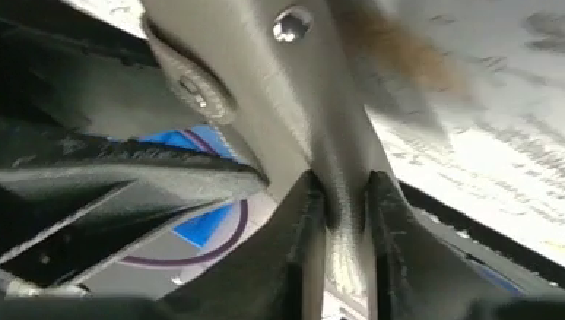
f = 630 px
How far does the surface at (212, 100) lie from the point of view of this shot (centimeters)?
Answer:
It's roughly 15.2 cm from the lens.
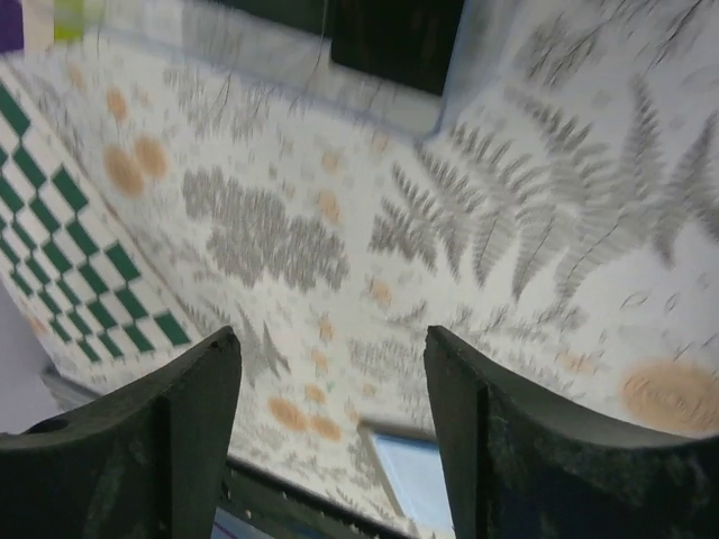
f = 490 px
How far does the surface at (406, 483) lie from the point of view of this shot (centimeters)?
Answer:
It's roughly 36.5 cm from the lens.
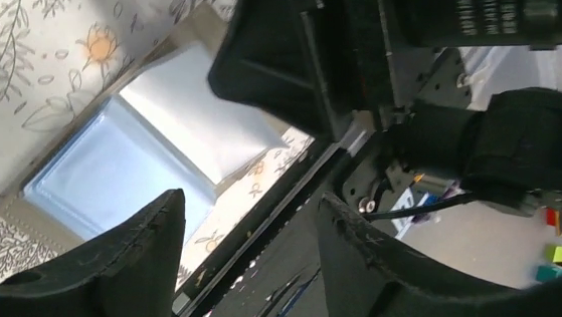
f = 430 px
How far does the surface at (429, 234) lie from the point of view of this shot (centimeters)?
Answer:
It's roughly 47.4 cm from the lens.
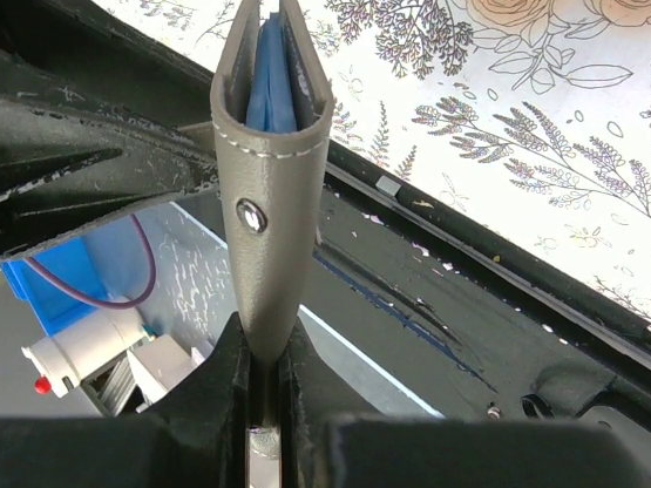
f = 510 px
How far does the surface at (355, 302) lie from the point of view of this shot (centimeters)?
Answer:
It's roughly 35.3 cm from the lens.
